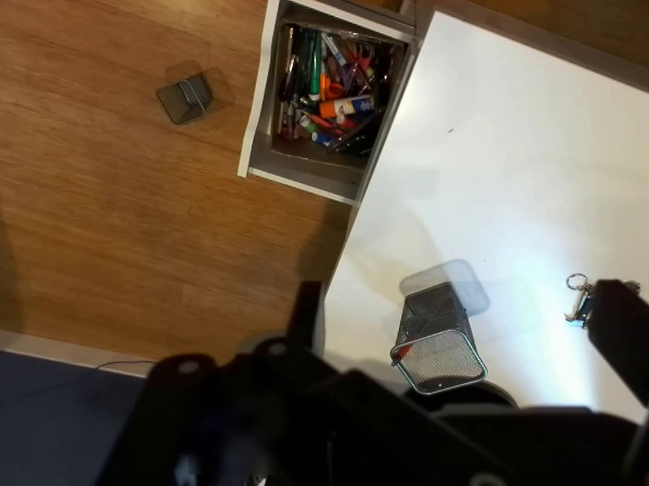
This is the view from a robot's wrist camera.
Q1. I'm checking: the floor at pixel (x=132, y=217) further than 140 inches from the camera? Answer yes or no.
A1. No.

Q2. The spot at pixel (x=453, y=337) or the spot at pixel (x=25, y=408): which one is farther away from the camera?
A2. spot at pixel (x=25, y=408)

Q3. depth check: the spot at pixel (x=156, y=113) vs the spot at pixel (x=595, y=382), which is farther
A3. spot at pixel (x=156, y=113)

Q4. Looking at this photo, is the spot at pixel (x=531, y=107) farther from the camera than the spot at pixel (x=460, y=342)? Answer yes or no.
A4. No.

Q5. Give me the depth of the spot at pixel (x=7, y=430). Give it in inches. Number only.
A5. 73.8

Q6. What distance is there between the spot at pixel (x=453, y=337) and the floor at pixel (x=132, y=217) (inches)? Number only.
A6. 54.0

